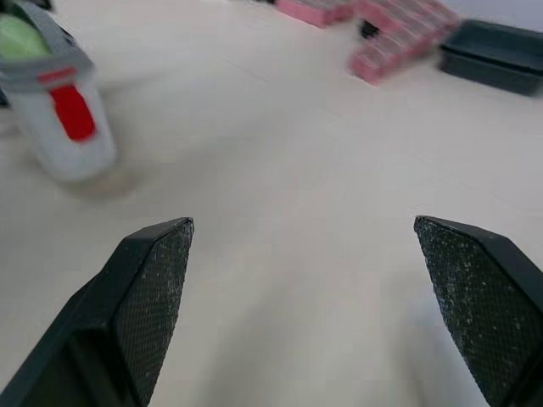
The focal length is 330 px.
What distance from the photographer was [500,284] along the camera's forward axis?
65 mm

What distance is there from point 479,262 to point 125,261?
0.246 ft

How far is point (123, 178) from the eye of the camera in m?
0.234

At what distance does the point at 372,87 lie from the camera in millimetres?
356

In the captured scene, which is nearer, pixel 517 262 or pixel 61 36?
pixel 517 262

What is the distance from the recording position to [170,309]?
3.25 inches

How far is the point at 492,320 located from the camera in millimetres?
67

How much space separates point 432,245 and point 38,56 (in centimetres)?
23.8

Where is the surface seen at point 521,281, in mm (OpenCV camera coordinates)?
(47, 15, 62)

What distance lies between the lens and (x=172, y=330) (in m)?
0.084

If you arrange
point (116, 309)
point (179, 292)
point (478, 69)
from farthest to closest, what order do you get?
point (478, 69), point (179, 292), point (116, 309)

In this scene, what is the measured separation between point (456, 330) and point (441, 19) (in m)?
0.448

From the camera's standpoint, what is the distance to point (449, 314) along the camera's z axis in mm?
84

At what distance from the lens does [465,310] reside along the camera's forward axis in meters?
0.077

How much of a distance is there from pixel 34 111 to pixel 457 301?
0.227 metres

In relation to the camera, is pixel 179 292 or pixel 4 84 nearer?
pixel 179 292

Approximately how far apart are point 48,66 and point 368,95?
0.278 meters

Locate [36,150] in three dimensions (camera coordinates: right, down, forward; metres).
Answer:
(-0.150, -0.034, 0.209)

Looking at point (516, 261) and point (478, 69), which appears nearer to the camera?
point (516, 261)

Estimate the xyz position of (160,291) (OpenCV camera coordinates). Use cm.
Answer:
(-2.5, 2.0, 7.4)

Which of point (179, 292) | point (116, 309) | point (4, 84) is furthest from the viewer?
point (4, 84)

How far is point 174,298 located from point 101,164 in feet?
0.579

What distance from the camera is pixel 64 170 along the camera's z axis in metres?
0.216
